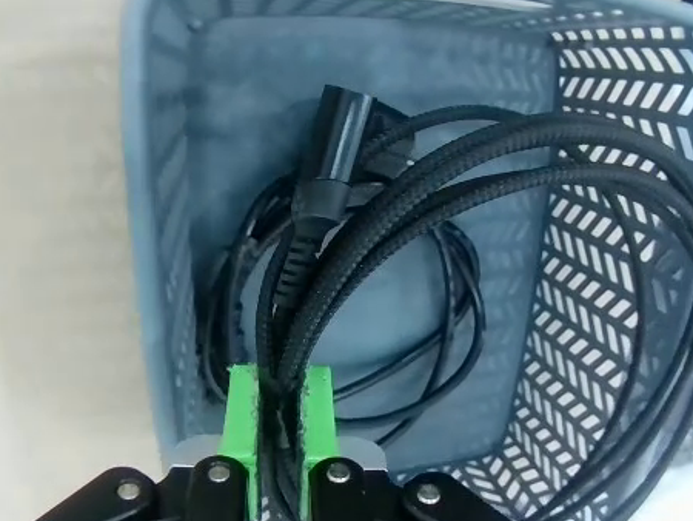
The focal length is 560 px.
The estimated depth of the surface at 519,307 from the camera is 33.6 cm.
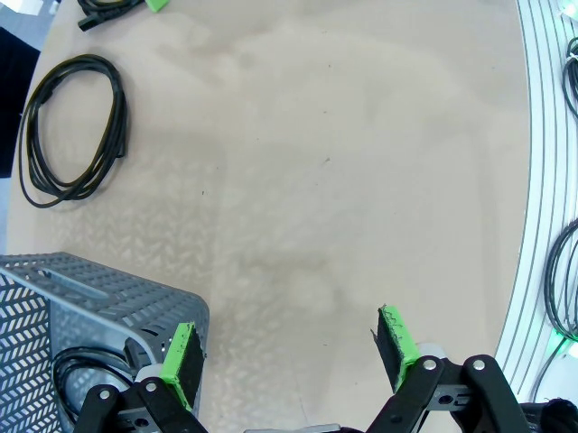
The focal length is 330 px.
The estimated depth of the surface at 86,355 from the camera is 29.8 cm.
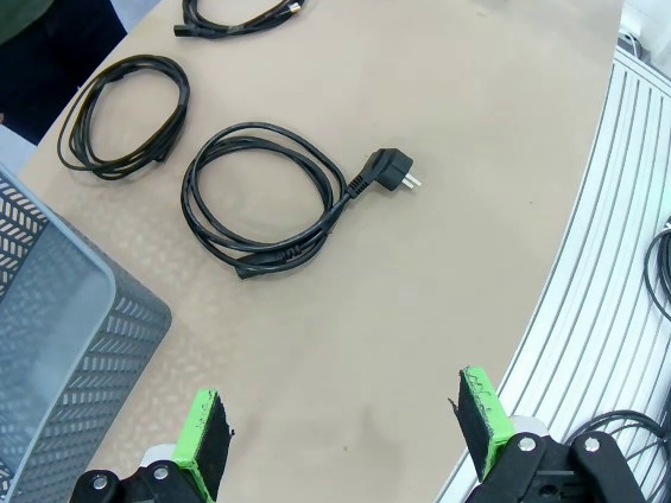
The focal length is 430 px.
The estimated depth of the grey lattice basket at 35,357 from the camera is 37.4 cm.
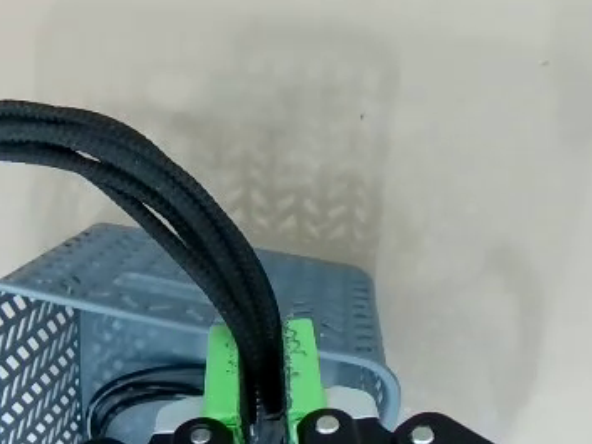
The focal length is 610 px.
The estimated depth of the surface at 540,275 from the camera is 37.8 cm.
